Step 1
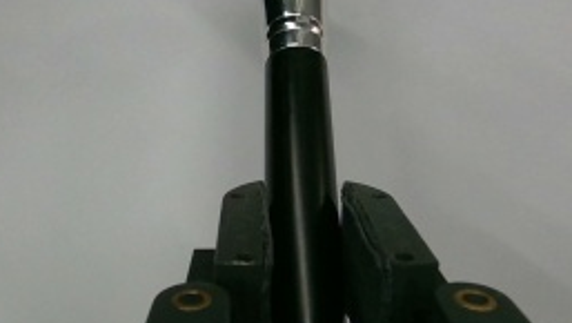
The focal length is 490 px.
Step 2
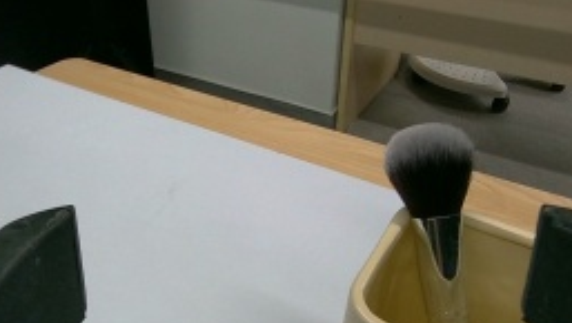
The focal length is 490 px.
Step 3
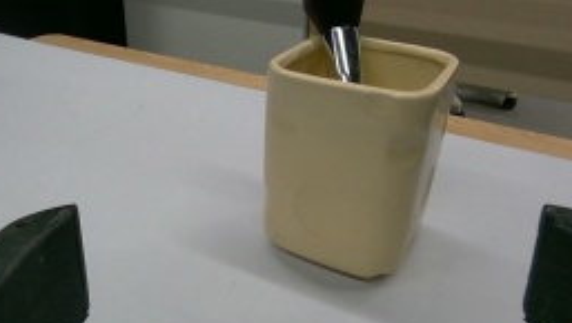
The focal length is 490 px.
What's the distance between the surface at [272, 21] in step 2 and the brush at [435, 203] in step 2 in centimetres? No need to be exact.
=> The distance is about 145 centimeters.
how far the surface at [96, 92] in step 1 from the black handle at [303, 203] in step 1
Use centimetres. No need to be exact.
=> Close to 13 centimeters.
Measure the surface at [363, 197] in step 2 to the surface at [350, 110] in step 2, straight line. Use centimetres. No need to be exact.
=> Approximately 128 centimeters.
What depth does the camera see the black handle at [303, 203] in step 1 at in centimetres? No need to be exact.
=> That's 9 centimeters.
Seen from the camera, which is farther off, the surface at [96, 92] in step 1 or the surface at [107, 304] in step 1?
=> My answer is the surface at [96, 92] in step 1.
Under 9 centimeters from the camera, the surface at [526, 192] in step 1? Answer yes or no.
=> no
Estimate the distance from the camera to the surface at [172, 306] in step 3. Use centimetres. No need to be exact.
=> Looks like 24 centimeters.
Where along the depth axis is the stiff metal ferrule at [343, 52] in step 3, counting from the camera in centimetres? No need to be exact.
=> It's roughly 26 centimeters from the lens.
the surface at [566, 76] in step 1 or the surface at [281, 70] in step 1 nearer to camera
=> The surface at [281, 70] in step 1.
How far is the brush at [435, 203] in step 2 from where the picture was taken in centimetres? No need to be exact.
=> 19 centimeters or so.
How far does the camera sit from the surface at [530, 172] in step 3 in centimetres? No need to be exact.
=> It's about 38 centimeters away.
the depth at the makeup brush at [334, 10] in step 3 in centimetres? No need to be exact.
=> Around 26 centimeters.
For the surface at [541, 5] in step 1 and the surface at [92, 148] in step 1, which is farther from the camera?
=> The surface at [541, 5] in step 1 is the farther one.
